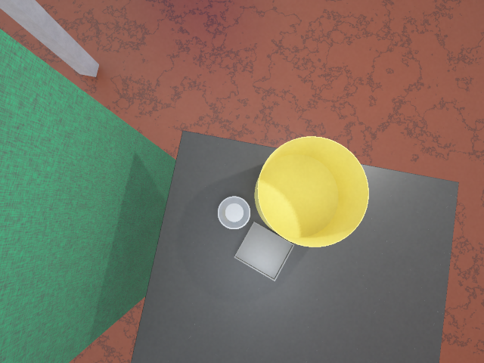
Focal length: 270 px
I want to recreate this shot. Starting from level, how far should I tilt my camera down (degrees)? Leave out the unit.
84
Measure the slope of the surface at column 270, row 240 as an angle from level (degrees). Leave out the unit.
0
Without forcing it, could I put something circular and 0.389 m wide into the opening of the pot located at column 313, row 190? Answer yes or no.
no
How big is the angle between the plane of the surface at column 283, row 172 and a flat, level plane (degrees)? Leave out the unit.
0
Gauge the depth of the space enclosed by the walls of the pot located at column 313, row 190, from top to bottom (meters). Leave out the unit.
0.184
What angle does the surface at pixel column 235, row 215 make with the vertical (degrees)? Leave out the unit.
90
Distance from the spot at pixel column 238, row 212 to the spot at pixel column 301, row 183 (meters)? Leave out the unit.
0.199
